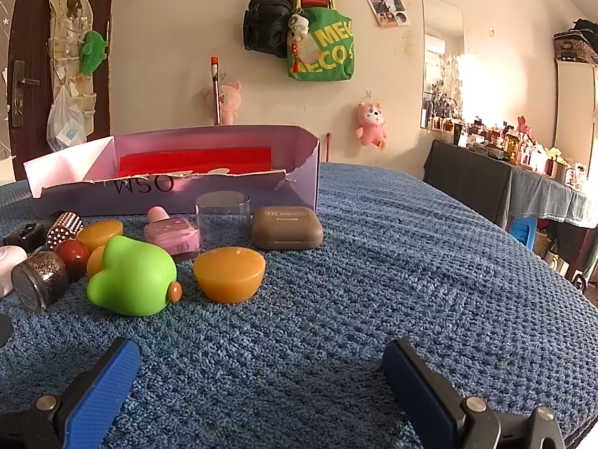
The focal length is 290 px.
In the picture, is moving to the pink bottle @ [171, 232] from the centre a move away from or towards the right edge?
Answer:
away from
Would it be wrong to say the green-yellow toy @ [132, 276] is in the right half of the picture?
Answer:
yes
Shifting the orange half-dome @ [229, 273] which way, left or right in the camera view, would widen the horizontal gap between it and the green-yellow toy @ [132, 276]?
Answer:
right
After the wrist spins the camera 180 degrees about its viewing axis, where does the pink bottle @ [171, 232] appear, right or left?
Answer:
right
